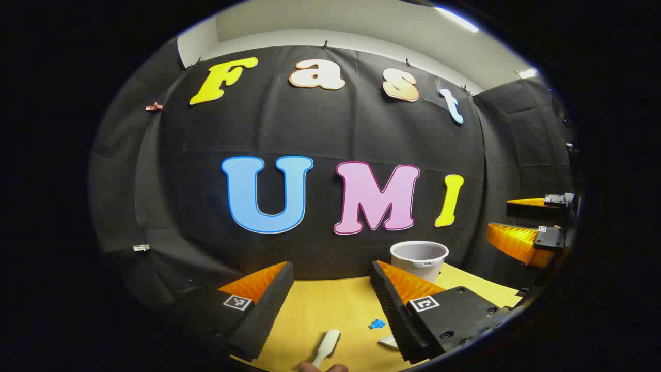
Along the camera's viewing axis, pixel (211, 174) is 504 mm out.
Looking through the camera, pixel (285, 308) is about 438 mm away.
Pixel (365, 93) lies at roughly 560 mm from the camera.
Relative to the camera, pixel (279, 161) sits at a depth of 538 mm.
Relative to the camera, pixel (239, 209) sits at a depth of 531 mm.
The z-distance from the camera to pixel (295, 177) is 551 mm.
